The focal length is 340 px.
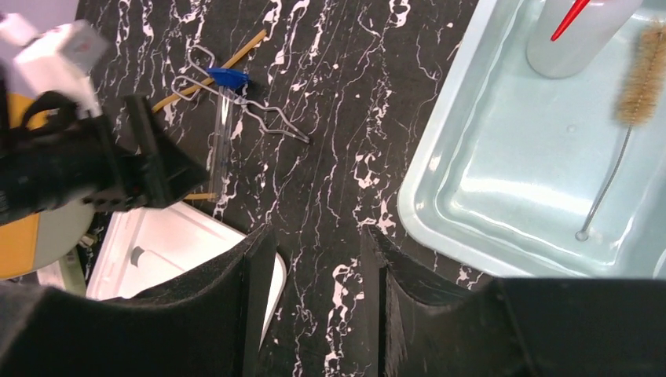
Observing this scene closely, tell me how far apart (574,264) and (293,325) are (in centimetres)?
30.7

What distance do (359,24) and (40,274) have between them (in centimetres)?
60.4

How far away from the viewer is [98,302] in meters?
0.041

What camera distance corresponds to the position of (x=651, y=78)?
0.299 m

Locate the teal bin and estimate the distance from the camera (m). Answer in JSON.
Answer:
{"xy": [511, 180], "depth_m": 0.340}

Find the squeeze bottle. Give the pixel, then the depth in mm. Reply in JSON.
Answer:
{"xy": [573, 44], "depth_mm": 275}

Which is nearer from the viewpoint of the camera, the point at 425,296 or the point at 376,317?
the point at 425,296

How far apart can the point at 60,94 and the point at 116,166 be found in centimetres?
6.9

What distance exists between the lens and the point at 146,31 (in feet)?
1.723

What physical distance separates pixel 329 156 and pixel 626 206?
29.6 centimetres

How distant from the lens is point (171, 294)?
0.073m

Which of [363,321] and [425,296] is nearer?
[425,296]

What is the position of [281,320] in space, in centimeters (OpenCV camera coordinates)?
(-6.5, 16.0, 42.1)

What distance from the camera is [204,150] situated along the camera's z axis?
47.5cm

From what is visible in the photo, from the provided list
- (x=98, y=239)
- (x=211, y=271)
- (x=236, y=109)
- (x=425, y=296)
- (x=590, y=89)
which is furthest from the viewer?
(x=98, y=239)

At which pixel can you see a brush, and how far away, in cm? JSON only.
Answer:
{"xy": [640, 75], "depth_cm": 30.3}

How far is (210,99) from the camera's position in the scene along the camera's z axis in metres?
0.476

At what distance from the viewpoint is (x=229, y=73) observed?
0.431 m

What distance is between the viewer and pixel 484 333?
0.039m

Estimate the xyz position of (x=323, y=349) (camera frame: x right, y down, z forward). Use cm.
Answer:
(-1.1, 18.6, 40.1)
